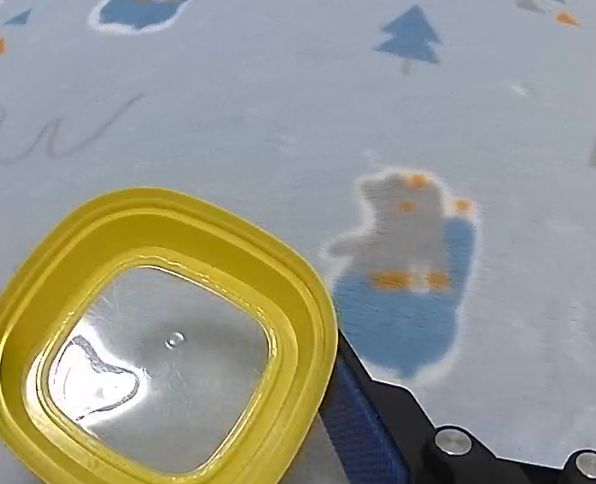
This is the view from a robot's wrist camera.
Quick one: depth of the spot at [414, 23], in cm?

26.7

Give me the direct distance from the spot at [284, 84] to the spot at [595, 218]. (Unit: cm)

15.2

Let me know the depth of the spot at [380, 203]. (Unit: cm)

19.6

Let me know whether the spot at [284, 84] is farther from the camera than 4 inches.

Yes

